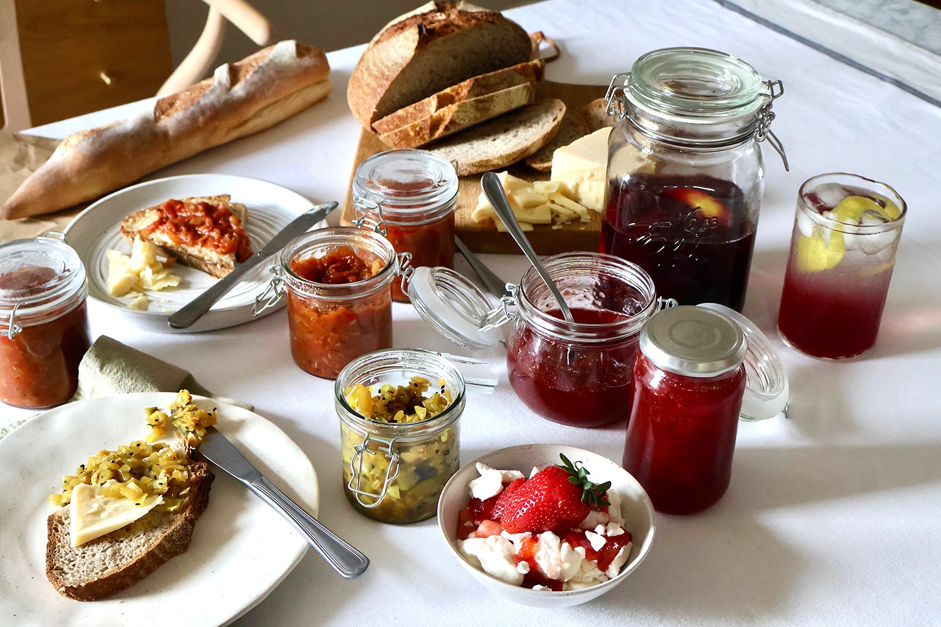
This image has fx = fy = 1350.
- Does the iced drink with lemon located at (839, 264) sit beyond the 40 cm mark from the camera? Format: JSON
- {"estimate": true}
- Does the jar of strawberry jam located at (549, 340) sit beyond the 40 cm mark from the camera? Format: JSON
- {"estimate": true}
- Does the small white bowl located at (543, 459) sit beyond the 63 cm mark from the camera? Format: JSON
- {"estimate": true}
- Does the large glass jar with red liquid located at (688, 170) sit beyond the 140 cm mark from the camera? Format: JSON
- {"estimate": false}
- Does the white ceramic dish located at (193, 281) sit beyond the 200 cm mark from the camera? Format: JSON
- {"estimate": false}
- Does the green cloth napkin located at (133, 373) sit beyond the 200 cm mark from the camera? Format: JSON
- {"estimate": false}
